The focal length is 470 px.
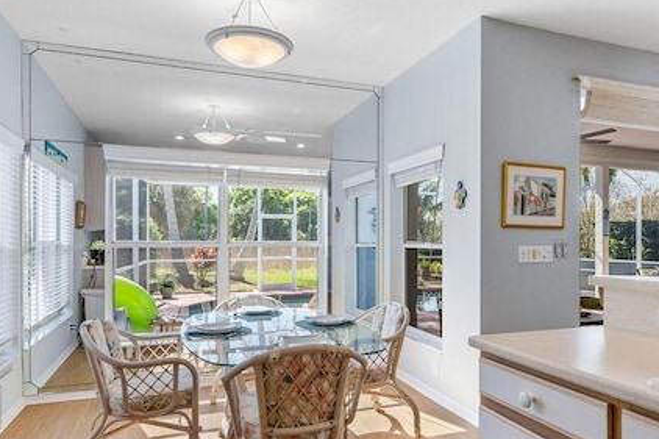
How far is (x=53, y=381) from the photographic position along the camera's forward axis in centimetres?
400

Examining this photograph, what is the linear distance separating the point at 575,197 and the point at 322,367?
8.13 ft

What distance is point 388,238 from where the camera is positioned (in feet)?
15.1

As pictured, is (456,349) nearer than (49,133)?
Yes

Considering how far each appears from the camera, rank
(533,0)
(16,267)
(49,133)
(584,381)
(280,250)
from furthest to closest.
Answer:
(280,250)
(49,133)
(16,267)
(533,0)
(584,381)

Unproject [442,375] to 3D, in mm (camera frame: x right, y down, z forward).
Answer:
(882, 1219, 3559)

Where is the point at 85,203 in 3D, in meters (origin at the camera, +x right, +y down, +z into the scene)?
(-3.16, -0.19, 6.26)

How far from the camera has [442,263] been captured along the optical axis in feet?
12.1

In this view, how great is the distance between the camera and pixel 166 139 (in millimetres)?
6649

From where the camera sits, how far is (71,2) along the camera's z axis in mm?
3164

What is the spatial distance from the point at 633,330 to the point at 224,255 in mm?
4024

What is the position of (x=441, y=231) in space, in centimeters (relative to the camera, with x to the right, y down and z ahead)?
(90, 11, 376)

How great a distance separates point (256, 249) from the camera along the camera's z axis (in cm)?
525

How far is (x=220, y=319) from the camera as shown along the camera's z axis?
306cm

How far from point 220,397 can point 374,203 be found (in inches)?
94.9

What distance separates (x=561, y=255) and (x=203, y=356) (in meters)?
2.58

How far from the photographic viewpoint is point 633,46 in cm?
362

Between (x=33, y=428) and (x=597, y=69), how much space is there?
15.3 ft

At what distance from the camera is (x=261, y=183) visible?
17.5ft

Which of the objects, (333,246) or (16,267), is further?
(333,246)

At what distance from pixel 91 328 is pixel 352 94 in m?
3.43

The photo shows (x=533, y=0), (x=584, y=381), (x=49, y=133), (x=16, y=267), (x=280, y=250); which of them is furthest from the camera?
(x=280, y=250)
